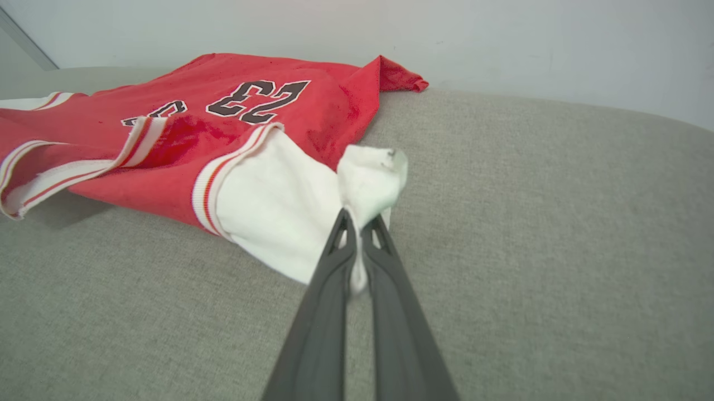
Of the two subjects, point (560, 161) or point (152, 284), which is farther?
point (560, 161)

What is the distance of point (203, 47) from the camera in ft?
1.748

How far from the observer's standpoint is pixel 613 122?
255mm

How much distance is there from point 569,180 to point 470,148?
3.09 inches

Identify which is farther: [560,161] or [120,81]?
[120,81]

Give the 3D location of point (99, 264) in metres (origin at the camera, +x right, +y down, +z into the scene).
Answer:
(-0.188, 0.050, 0.191)

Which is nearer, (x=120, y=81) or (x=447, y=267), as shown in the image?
(x=447, y=267)

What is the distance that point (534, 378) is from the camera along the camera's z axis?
13.4cm

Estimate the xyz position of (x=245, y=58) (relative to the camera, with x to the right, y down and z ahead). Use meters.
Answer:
(-0.157, -0.198, 0.384)

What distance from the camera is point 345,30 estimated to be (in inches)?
17.21

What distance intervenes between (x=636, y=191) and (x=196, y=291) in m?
0.327

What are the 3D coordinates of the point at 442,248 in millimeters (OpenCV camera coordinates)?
(57, 34, 178)

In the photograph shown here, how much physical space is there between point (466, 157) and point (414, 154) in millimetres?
43

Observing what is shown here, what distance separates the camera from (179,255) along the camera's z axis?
7.44 inches

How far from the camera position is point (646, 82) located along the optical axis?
36.8 centimetres

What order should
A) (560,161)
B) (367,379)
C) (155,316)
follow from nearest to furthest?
(367,379) < (155,316) < (560,161)

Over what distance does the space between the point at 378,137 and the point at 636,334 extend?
0.713ft

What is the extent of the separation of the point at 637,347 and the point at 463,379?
0.099 metres

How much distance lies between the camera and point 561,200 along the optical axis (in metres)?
0.197

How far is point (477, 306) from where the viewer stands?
0.512 ft

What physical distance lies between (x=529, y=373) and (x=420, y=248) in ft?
0.283

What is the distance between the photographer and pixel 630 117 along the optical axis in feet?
0.862

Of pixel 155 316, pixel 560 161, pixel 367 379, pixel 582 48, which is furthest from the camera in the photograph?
pixel 582 48
